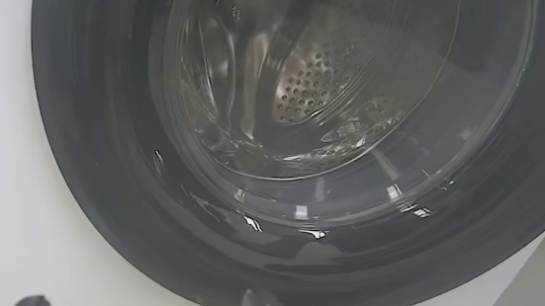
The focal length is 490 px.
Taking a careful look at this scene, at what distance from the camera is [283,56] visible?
0.453 m

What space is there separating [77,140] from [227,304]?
8.63 inches

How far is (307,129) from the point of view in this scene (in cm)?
49.1

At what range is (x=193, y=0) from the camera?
38.3cm

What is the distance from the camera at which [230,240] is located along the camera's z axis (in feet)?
1.461

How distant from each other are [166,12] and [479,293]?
47.0 cm

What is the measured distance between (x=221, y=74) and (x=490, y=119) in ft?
0.768

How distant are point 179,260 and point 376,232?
0.188 metres

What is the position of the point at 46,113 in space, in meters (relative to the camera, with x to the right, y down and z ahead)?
(-0.164, -0.032, 0.344)

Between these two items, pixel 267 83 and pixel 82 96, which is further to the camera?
pixel 267 83

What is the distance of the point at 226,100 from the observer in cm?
45.0

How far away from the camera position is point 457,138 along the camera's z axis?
49.8 cm

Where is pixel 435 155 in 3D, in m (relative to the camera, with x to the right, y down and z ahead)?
(0.148, 0.005, 0.507)

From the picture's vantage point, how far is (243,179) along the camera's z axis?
485mm

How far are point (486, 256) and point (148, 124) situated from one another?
33.2 centimetres

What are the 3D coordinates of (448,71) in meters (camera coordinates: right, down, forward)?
(0.146, -0.067, 0.477)

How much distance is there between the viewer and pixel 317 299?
0.484 m

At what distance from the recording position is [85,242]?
433 mm

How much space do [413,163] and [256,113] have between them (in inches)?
6.34

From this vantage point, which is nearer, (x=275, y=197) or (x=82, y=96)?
(x=82, y=96)
